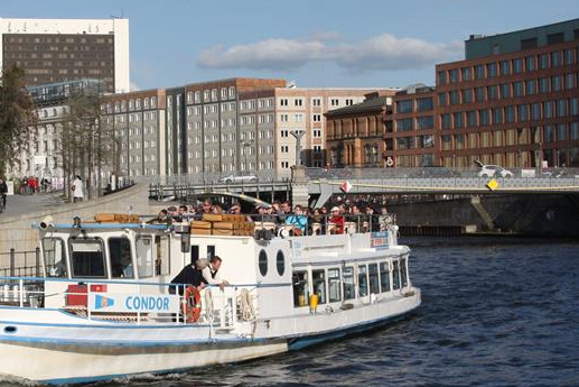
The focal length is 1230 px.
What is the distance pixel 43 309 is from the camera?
27.9 metres

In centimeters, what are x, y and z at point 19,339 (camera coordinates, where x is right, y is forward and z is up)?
(-610, 2758, -330)

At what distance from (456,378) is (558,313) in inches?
622

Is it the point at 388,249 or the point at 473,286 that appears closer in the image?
the point at 388,249

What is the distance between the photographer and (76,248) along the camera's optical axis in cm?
3109

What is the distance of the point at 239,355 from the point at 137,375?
384 centimetres

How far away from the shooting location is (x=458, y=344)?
38057 mm

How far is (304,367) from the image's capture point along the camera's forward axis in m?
33.0

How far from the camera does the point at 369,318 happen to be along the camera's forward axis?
40.9 m

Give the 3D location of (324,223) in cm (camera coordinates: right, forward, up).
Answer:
(118, 4233, -103)

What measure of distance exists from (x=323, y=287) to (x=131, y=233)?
9.38m

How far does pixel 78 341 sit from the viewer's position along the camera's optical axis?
28.2 meters

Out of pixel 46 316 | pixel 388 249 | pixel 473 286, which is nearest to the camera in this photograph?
pixel 46 316

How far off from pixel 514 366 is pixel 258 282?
23.4 feet

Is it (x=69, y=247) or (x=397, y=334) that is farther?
(x=397, y=334)

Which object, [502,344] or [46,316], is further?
[502,344]

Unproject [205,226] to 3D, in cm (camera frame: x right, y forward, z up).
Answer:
(-225, 3302, -87)

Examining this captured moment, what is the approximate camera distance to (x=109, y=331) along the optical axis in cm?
2868

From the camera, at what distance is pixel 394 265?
4563 centimetres

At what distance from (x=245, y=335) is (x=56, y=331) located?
20.6 feet

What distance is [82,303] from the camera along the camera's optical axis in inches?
1181

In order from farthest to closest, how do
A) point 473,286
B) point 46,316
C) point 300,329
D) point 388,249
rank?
point 473,286
point 388,249
point 300,329
point 46,316

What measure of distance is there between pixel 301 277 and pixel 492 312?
12135 millimetres
